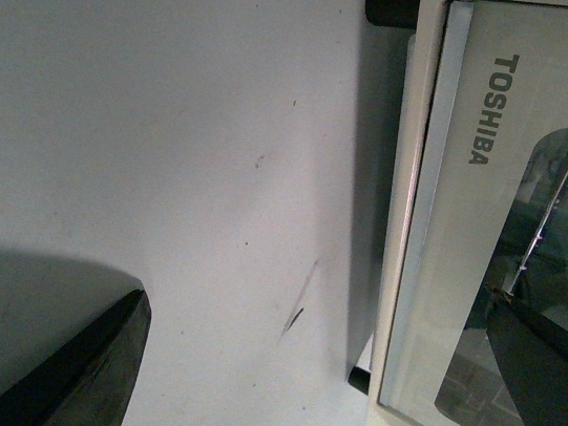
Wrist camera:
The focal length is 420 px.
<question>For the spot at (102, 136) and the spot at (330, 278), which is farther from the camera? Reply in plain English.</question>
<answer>For the spot at (102, 136) versus the spot at (330, 278), the deeper object is the spot at (330, 278).</answer>
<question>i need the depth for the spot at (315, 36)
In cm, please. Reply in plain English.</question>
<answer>The depth of the spot at (315, 36) is 12.7 cm.</answer>
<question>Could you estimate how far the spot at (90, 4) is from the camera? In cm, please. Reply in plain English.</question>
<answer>Seen from the camera, the spot at (90, 4) lies at a depth of 6.5 cm.</answer>
